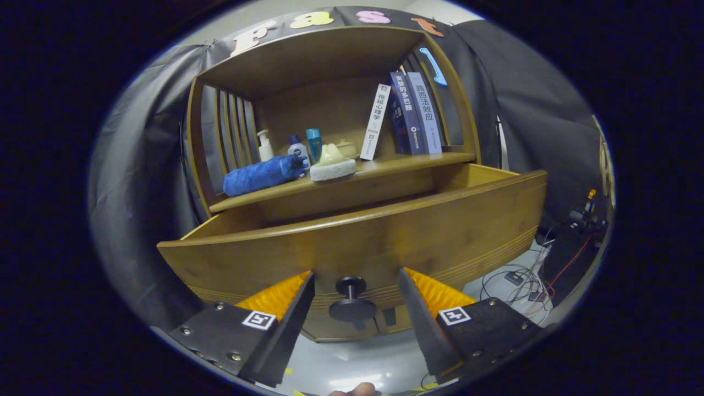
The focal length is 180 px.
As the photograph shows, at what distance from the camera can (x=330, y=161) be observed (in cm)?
25.4

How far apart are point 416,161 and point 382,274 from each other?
0.762ft

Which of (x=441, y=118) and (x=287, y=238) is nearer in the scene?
(x=287, y=238)

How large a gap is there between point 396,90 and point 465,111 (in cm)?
18.9

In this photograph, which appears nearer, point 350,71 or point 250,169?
point 250,169

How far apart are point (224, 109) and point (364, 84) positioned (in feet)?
1.581

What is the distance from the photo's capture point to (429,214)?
13.5 cm

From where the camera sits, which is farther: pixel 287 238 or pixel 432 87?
pixel 432 87

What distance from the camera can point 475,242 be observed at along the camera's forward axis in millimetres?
150

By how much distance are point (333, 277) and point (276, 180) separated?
0.849 ft

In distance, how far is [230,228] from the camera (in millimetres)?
302

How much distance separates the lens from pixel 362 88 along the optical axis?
517 millimetres

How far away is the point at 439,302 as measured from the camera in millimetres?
84

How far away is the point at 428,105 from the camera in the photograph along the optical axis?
329 mm

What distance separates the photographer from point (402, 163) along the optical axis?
30.3 cm

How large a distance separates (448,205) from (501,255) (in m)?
0.133

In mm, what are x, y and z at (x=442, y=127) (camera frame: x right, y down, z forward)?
(198, -207, 349)

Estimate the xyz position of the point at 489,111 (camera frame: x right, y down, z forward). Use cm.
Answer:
(71.9, -58.4, 64.5)

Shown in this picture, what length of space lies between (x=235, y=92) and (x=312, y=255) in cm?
62.0

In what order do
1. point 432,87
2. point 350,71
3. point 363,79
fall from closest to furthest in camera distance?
point 432,87 < point 350,71 < point 363,79

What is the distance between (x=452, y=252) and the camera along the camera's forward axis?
150mm

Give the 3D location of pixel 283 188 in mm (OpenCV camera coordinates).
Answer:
(-121, -32, 278)

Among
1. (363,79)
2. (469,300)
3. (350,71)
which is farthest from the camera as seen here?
(363,79)
